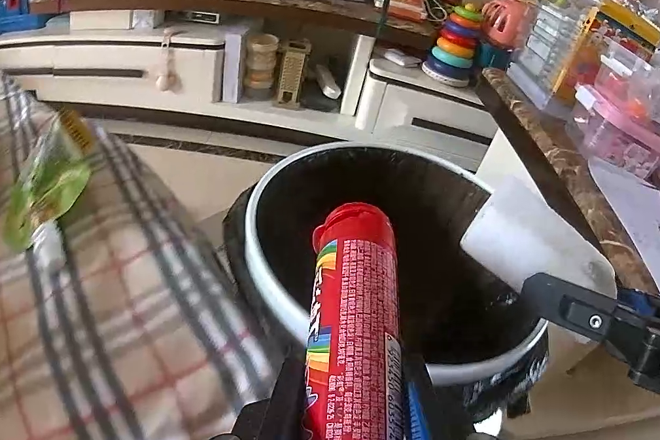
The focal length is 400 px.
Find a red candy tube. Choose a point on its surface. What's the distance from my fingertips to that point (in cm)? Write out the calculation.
Where the fingertips would meet: at (352, 372), depth ≈ 13.1 cm
Red candy tube: at (352, 354), depth ≈ 10.2 cm
Ahead = object depth − fingertip depth = 10.2 − 13.1 = -2.9 cm
Right of the fingertips ≈ 0.0 cm
Down from the fingertips ≈ -1.2 cm
Straight-line distance = √(ahead² + right² + down²) = √((-2.9)² + 0.0² + (-1.2)²) = 3.1 cm
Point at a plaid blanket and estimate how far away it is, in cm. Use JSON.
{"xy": [99, 341], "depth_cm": 17.2}
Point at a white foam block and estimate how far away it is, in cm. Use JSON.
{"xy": [531, 241], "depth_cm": 15.6}
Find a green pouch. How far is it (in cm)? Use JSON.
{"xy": [48, 190], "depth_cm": 19.7}
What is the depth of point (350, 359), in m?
0.10
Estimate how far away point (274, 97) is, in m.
1.13
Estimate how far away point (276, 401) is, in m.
0.09
